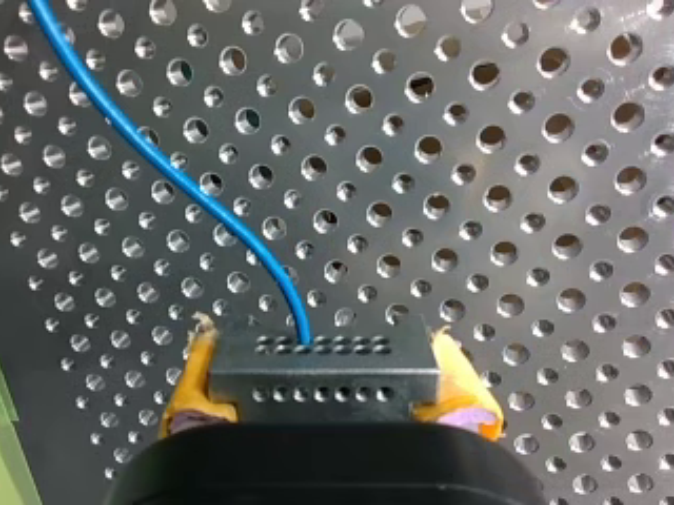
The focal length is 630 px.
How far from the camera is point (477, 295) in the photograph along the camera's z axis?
0.23 meters

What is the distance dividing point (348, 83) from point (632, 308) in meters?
0.12

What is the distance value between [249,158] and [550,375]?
0.14m

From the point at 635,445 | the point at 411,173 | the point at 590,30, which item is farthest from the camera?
the point at 635,445

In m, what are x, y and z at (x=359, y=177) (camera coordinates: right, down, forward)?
(0.008, -0.026, 0.222)

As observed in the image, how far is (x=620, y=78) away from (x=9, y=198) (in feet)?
0.74

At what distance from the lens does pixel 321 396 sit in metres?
0.11

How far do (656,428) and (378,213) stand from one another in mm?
129

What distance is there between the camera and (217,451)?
78mm

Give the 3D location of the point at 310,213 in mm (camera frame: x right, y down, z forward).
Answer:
(-10, -14, 230)

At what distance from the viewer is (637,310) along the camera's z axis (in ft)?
0.73

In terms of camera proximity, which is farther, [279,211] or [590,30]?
[279,211]

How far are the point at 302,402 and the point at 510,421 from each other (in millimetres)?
163

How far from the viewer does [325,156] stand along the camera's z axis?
0.725ft

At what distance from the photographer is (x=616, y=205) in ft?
0.69

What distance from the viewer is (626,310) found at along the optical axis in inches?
8.75

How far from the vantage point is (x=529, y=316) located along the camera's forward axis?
229 millimetres

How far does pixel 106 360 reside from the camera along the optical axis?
0.28 metres

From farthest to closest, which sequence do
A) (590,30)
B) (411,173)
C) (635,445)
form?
(635,445), (411,173), (590,30)

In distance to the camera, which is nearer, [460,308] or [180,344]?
[460,308]

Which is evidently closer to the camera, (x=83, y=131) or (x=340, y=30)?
(x=340, y=30)

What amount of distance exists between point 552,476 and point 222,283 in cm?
15.1

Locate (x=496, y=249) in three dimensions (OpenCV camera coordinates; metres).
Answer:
(0.056, -0.001, 0.226)
